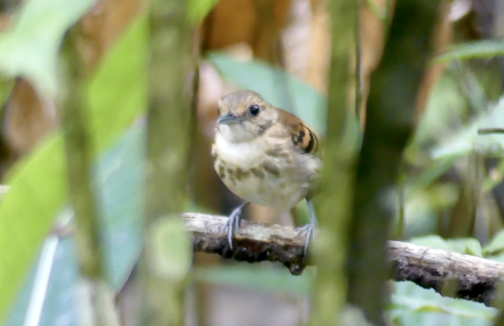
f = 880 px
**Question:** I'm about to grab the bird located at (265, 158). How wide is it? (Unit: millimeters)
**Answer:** around 53 mm

